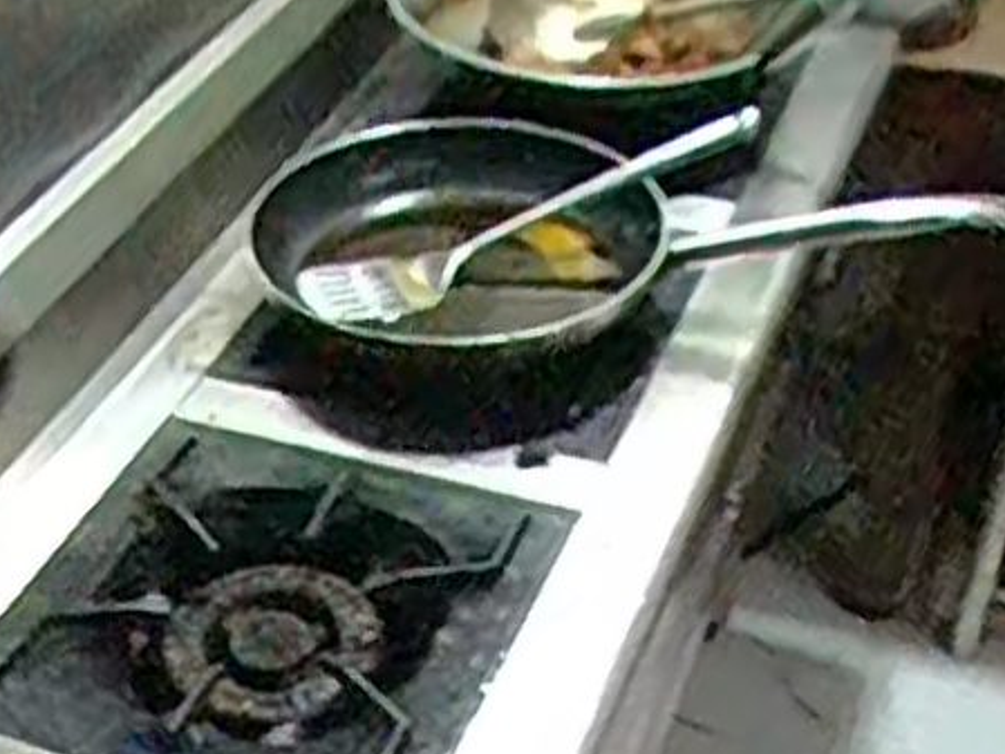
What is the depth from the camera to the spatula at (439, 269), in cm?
121.6
